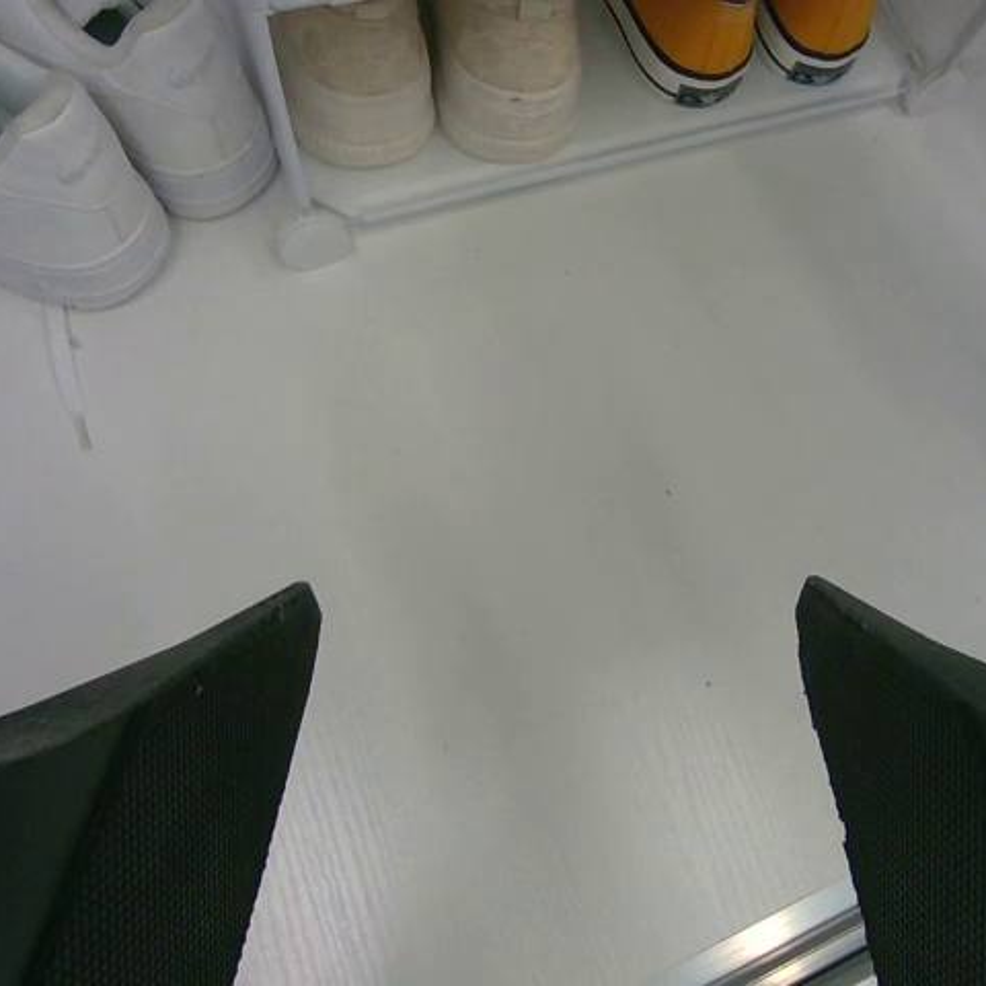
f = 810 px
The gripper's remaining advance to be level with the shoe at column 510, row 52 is 0.34 m.
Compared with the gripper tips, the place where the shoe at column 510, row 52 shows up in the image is higher.
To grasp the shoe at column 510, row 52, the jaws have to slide left.
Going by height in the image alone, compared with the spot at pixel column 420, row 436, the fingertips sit lower.
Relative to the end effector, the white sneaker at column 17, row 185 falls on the left.
